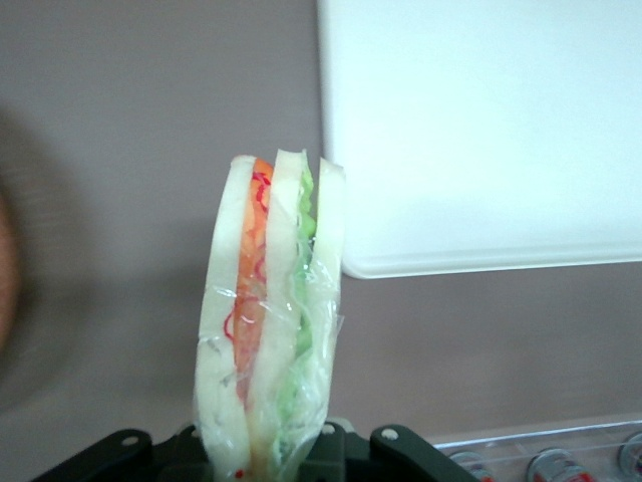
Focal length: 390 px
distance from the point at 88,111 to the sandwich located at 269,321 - 30.1 centimetres.
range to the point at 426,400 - 37.6 centimetres.
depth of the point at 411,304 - 36.2 centimetres.
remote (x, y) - Remote not found.
